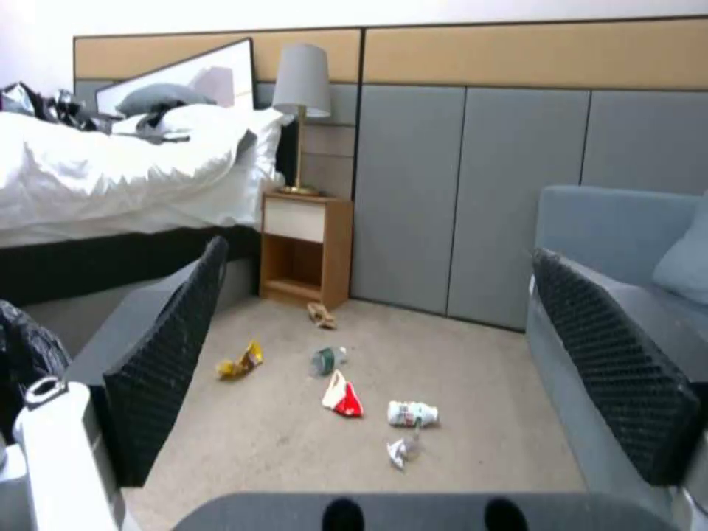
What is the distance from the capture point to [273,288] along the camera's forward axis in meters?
1.94

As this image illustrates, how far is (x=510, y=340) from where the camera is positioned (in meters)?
1.73

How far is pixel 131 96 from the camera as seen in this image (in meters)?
2.00

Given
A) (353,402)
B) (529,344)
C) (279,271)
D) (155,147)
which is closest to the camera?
(353,402)

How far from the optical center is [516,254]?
1.82m

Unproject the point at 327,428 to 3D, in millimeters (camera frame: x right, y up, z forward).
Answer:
(-75, -317, 951)

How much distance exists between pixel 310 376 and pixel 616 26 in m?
1.77

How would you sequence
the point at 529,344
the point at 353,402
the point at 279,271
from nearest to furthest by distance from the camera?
the point at 353,402 → the point at 529,344 → the point at 279,271

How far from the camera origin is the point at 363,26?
1953 millimetres

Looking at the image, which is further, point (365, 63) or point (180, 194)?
point (365, 63)

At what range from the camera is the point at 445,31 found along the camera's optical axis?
1.83 meters

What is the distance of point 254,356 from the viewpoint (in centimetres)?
124.1

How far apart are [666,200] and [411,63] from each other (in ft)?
3.98

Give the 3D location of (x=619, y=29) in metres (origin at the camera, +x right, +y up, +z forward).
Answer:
(1.197, 0.811, 1.611)

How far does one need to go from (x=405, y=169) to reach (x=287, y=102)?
67.0cm

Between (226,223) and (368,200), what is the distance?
78.6cm

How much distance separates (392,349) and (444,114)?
98.2cm

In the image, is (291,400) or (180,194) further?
(180,194)

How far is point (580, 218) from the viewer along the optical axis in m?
1.51

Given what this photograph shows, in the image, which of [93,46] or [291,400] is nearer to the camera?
[291,400]

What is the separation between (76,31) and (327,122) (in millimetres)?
2083

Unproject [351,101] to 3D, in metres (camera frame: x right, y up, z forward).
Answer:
(-0.023, 0.694, 1.999)

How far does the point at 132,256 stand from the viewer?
47.71 inches
